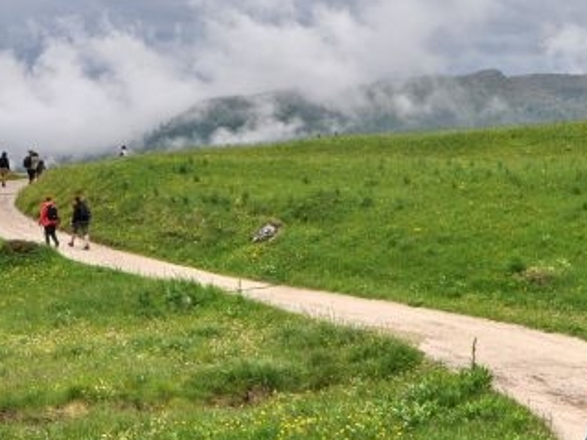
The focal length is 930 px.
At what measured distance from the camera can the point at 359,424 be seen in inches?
600

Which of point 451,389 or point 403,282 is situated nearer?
point 451,389

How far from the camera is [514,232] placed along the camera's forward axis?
35153mm

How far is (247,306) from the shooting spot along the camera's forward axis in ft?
93.8

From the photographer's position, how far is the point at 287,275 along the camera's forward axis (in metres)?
35.1

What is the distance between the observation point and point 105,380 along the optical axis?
68.5 ft

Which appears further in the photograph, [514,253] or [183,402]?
[514,253]

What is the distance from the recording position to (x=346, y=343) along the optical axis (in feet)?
74.6

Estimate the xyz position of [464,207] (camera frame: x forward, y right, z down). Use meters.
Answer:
(38.95, 7.23, -0.56)

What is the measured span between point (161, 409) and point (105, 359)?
4222mm

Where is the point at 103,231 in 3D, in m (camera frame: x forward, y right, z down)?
(45.91, -8.88, 0.59)

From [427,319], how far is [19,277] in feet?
59.4

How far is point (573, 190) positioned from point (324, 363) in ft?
72.6

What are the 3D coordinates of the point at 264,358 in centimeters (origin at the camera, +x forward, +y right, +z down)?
(2203, -68, 326)

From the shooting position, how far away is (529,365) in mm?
20241

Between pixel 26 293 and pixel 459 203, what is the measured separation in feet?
57.6

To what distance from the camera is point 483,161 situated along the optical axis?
5105cm

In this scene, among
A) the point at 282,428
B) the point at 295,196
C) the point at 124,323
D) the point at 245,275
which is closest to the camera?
the point at 282,428

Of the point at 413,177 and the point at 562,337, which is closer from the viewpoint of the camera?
the point at 562,337

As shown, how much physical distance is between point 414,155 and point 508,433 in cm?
4516

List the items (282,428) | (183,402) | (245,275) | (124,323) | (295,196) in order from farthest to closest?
1. (295,196)
2. (245,275)
3. (124,323)
4. (183,402)
5. (282,428)

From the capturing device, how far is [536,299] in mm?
28764

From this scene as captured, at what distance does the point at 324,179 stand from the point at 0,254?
15.9 meters
